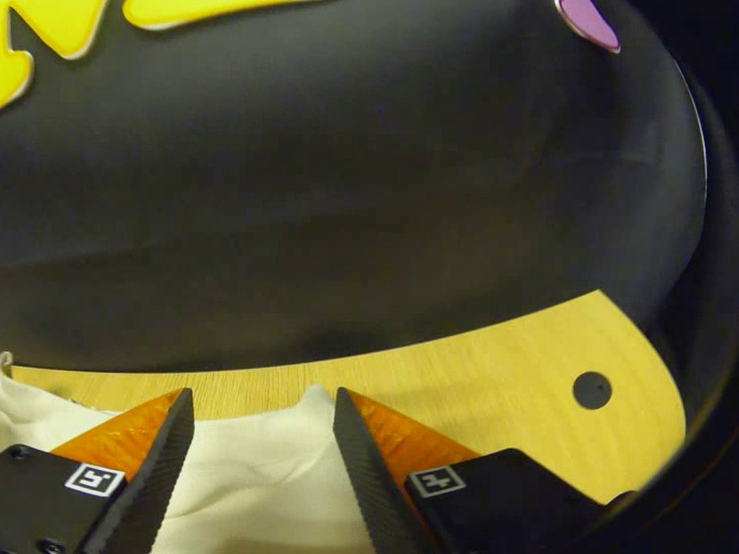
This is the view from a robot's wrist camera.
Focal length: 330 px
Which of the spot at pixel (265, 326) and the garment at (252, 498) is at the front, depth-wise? The garment at (252, 498).
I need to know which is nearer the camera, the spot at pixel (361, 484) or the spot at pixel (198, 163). The spot at pixel (361, 484).
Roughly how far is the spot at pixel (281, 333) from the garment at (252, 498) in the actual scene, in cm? 17.6 cm.
